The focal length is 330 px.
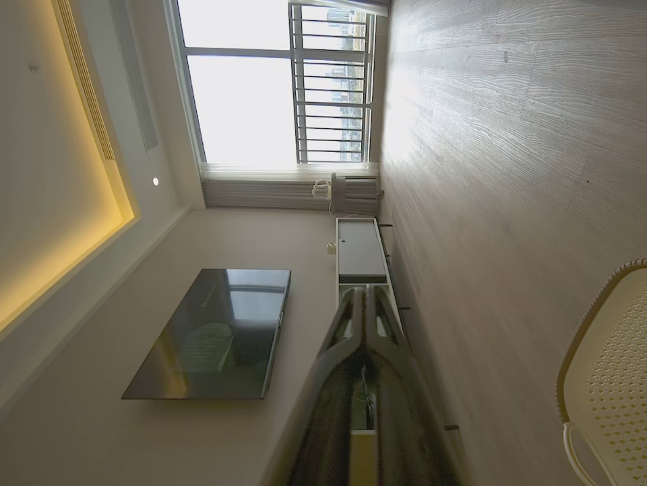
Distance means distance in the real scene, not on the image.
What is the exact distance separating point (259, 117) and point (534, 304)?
3.582m

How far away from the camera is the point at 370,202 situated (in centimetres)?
348.0

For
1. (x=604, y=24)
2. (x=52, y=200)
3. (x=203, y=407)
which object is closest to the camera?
(x=604, y=24)

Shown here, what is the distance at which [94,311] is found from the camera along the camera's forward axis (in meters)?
2.617

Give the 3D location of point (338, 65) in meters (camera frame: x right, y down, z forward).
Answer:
(0.159, -1.845, 3.436)

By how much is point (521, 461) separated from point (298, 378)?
1274mm

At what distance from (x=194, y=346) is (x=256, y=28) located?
3.046 m

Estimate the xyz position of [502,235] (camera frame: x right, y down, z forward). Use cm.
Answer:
(54.0, -2.3, 95.2)

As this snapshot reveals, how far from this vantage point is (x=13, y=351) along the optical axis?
2182 millimetres

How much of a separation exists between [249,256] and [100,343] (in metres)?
1.219

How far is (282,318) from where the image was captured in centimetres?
229.7

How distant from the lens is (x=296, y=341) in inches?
85.55

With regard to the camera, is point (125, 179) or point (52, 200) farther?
point (125, 179)

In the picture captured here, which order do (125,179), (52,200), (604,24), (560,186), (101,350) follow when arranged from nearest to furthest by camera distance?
(604,24) → (560,186) → (101,350) → (52,200) → (125,179)

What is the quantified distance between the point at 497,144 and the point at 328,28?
300.1 cm

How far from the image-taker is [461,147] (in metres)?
1.272

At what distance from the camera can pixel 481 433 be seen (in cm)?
112.9

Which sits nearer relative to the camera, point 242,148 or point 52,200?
point 52,200

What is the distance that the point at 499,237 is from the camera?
970mm

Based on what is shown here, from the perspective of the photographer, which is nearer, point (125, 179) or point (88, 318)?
point (88, 318)

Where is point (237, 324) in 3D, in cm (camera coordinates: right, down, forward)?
(-55.9, 53.4, 227.1)

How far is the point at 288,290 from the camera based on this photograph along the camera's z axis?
8.466 feet

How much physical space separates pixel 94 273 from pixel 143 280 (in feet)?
1.254
